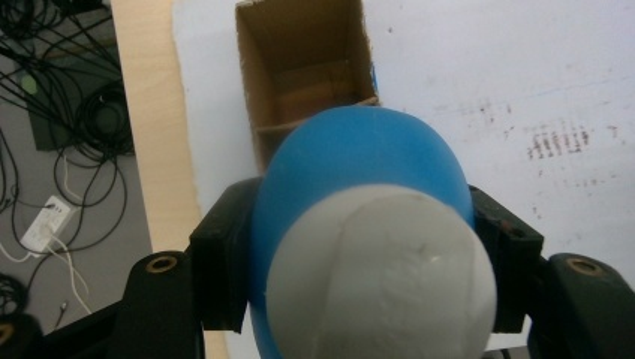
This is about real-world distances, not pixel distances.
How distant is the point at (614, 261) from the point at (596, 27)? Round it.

28 centimeters.

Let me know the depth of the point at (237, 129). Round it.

42 centimeters.

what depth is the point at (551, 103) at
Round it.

39 centimeters.

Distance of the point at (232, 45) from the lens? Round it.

42 centimeters.

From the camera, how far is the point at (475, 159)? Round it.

40 centimeters.

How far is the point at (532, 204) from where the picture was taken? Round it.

39 centimeters.

